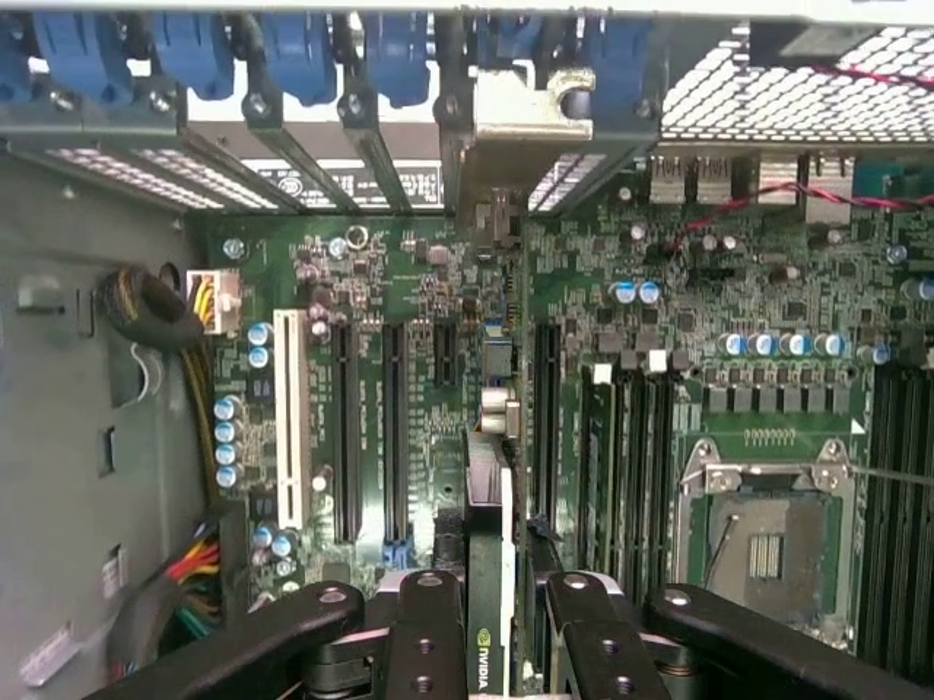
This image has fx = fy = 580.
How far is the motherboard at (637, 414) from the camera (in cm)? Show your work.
Physical size ≈ 27.5 cm
Opposite edges: (215, 389), (873, 429)
Size in the image = √((873 - 215)² + (429 - 389)²) = 659 px
Distance = focal length × physical size / size in the image = 580 × 27.5 / 659 = 24.2 cm
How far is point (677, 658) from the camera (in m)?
0.093
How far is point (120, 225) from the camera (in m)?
0.181
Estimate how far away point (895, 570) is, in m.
0.243
